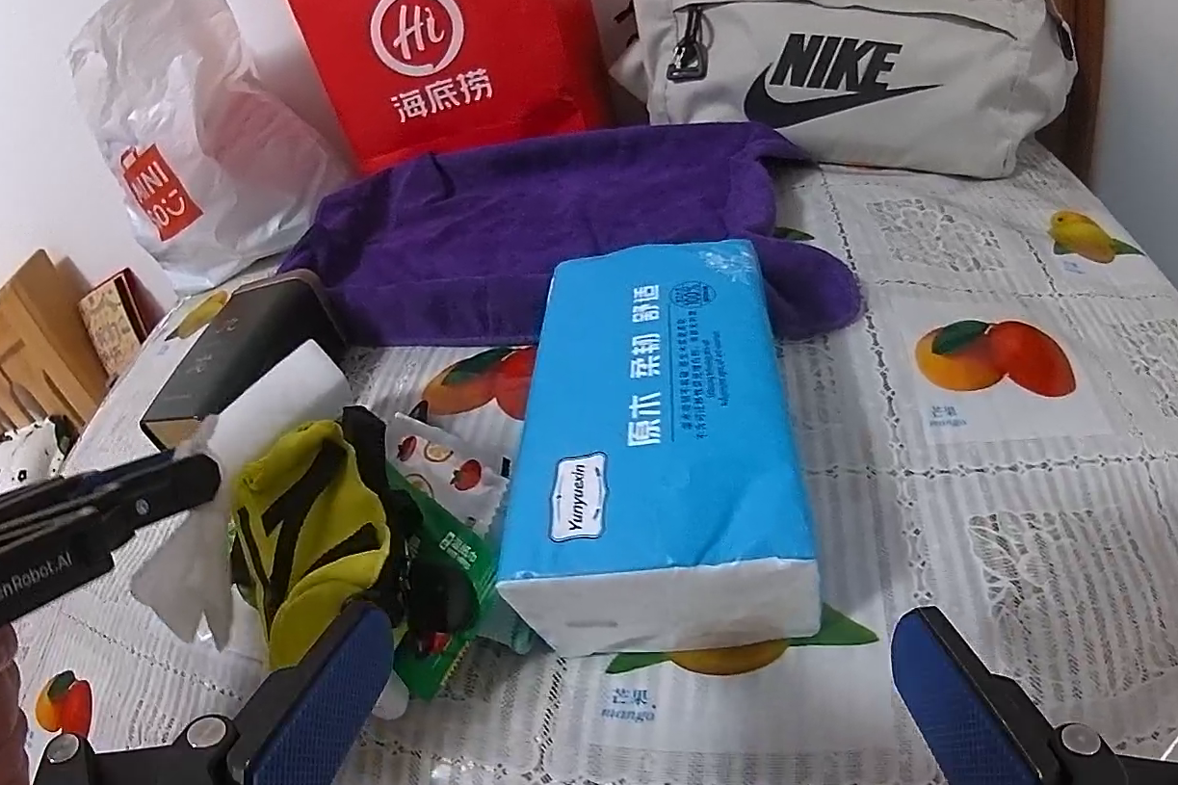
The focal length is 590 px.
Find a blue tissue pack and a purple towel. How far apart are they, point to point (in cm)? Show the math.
Blue tissue pack: pixel (658, 515), depth: about 15.6 cm
Purple towel: pixel (433, 250), depth: about 39.4 cm
Gap in the image plane: about 21.9 cm
Depth gap = 39.4 - 15.6 = 23.8 cm
Total distance = sqrt(gap in the image plane^2 + depth gap^2) = sqrt(21.9^2 + 23.8^2) = 32.3 cm
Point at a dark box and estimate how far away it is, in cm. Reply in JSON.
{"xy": [273, 315], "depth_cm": 27.9}
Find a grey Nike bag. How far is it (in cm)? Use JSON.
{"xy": [877, 59], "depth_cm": 32.8}
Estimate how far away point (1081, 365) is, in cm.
23.2
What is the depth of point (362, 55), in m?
0.385
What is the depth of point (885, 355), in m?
0.257
